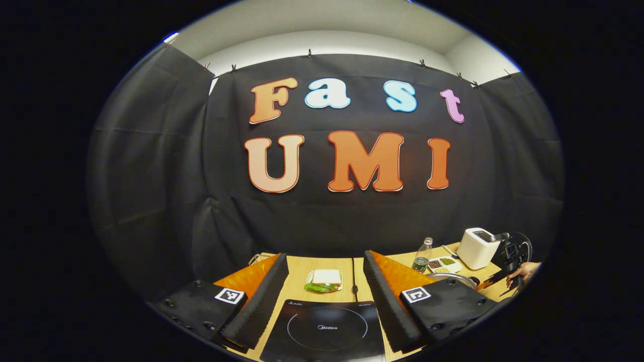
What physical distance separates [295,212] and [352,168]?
0.35m

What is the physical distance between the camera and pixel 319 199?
0.72m

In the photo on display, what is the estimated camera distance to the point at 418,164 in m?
0.64

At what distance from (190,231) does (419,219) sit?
3.567 ft

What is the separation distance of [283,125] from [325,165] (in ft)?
0.97

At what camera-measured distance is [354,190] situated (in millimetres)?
693

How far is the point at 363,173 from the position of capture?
0.68 m

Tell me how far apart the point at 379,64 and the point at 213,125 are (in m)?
0.99

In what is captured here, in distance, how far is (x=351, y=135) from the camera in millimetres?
661

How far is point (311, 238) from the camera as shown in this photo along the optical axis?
74.7 cm

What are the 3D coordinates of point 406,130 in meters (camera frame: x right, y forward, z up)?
(0.382, 0.631, 0.265)

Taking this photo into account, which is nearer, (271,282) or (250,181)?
(271,282)

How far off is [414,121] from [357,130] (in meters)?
0.29

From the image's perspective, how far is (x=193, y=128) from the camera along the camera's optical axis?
59.4 centimetres

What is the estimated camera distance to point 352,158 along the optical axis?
0.67 meters

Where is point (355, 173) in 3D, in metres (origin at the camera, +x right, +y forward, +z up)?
(0.141, 0.680, 0.038)

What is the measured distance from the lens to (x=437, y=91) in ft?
1.86

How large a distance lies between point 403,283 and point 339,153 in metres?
0.64

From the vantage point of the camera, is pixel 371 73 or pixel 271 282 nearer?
pixel 271 282

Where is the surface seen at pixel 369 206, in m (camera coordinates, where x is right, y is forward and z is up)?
(0.211, 0.694, -0.128)
